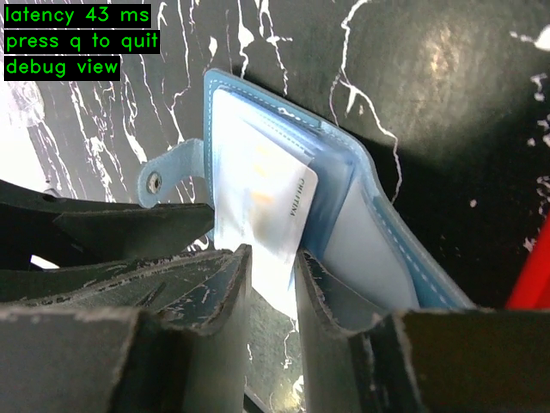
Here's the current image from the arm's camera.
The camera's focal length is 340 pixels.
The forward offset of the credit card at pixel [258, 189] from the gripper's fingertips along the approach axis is 16 mm.
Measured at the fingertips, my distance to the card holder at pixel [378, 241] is 54 mm.
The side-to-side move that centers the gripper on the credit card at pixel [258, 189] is 7 mm left.
